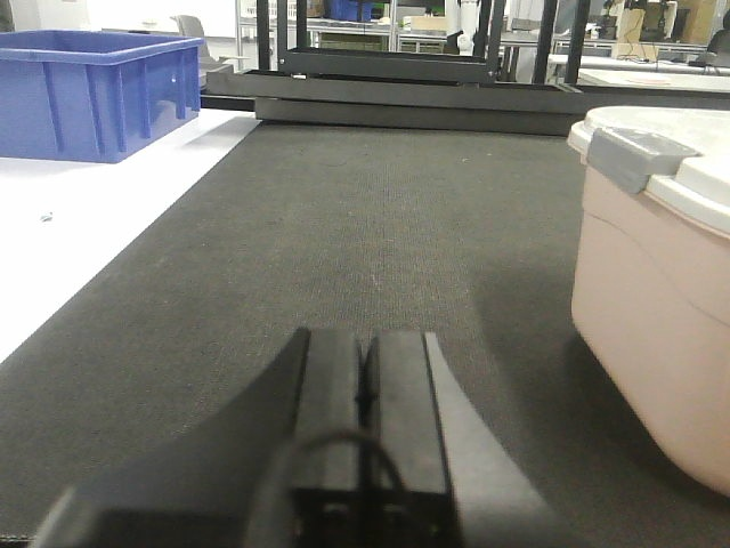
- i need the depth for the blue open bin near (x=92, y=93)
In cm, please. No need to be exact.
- 78 cm.
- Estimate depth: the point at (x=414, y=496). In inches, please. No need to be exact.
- 3 in.
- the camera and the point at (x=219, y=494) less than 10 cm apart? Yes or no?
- Yes.
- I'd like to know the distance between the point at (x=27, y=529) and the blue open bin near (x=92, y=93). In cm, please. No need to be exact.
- 67 cm.
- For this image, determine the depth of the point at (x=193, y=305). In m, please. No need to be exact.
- 0.42 m.
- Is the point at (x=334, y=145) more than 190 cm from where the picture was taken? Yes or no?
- No.
